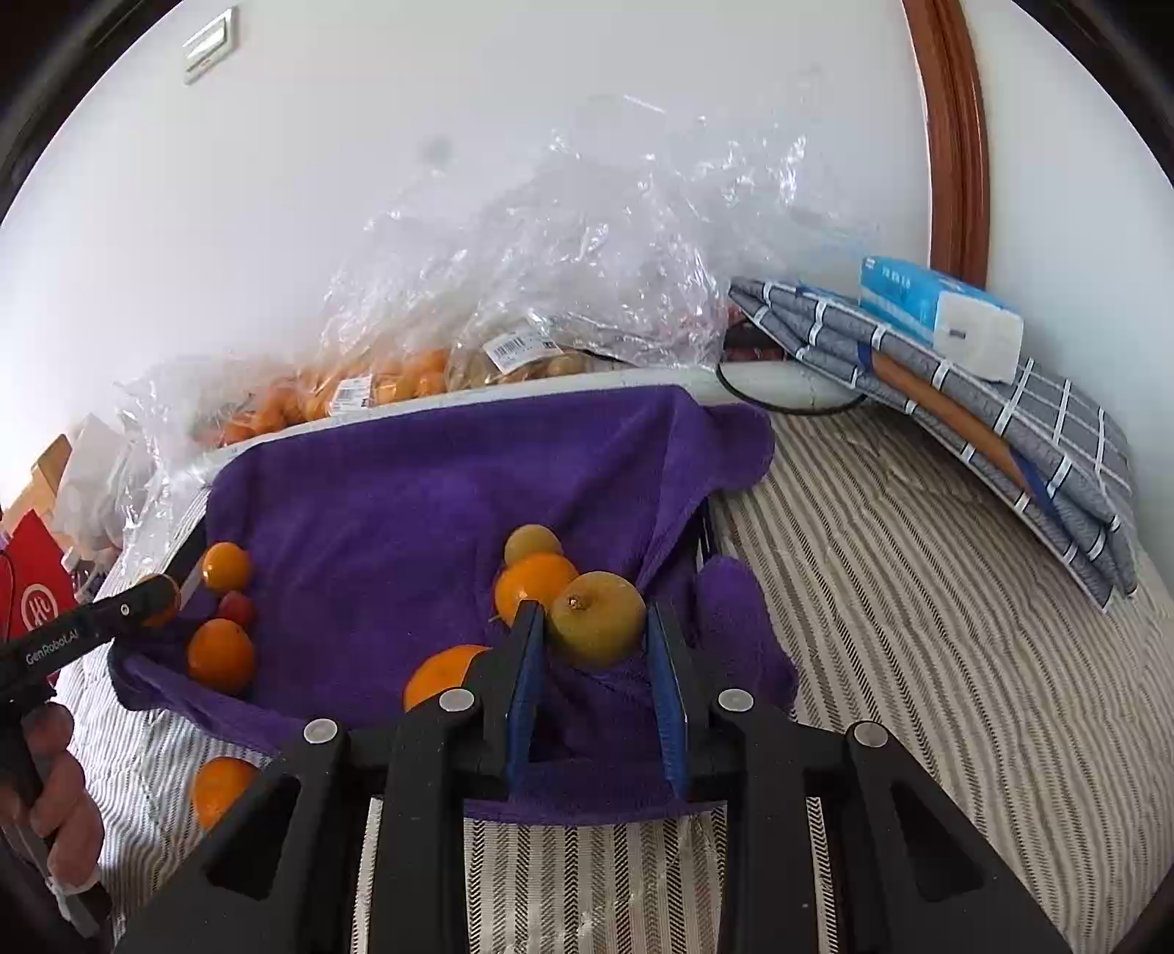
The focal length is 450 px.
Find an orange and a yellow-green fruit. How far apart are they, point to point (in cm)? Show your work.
Orange: at (540, 577), depth ≈ 15.8 cm
Yellow-green fruit: at (596, 617), depth ≈ 11.4 cm
Difference in the image plane ≈ 2.0 cm
Depth difference = 15.8 − 11.4 = 4.4 cm
Total distance = √(difference in the image plane² + depth difference²) = √(2.0² + 4.4²) = 4.8 cm
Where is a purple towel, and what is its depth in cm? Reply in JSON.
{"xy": [373, 531], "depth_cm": 23.3}
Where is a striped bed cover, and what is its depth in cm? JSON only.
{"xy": [919, 610], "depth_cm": 15.3}
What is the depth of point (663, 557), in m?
0.172
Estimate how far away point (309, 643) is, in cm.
17.9
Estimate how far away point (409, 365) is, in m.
0.344
